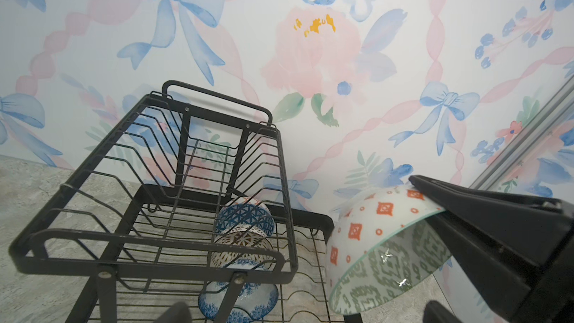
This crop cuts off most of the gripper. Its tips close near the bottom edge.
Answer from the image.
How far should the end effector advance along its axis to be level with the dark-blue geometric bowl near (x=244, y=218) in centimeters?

29.0 cm

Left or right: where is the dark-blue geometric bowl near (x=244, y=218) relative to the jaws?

left

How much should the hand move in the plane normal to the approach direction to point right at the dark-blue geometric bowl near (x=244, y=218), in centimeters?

left: 10.8 cm, then down: 16.5 cm

